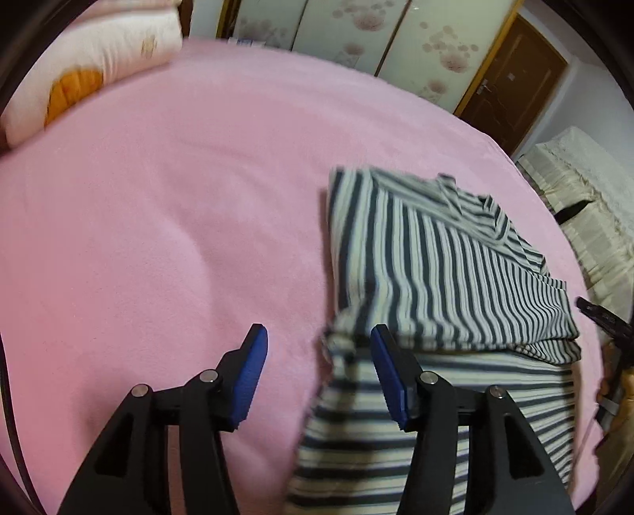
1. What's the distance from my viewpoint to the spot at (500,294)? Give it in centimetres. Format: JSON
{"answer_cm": 20.7}
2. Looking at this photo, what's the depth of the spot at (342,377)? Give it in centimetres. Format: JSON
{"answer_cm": 12.4}
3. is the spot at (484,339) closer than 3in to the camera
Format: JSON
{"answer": false}
